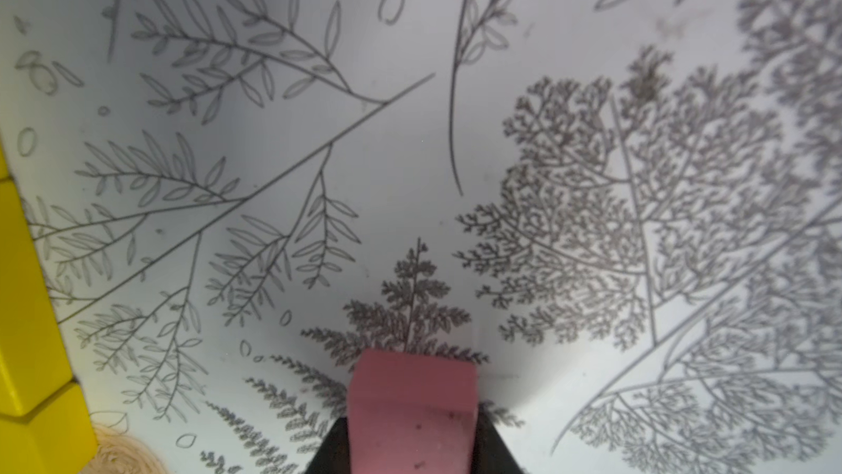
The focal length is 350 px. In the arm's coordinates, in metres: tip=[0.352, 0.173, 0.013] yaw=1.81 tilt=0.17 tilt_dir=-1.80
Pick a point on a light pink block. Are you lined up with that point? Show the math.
Light pink block: at (412, 396)
Going straight down, the gripper lands at: (411, 435)
Gap right in the picture ≈ 0.001 m
Gap up in the picture ≈ 0.015 m
Picture right, in the arm's axes = (cos(yaw), sin(yaw)) = (cos(1.81), sin(1.81)) = (-0.237, 0.972)
Picture up, in the arm's axes = (-sin(yaw), cos(yaw)) = (-0.972, -0.237)
Move = gap right × picture right + gap up × picture up = 0.001 × (-0.237, 0.972) + 0.015 × (-0.972, -0.237) = (-0.015, -0.003) m
Target = tip + move = (0.352, 0.173) + (-0.015, -0.003) = (0.337, 0.170) m
Length of the move = √((-0.015)² + (-0.003)²) = 0.015 m
Lined up (within 0.02 m)? 0.015 < 0.02, so yes
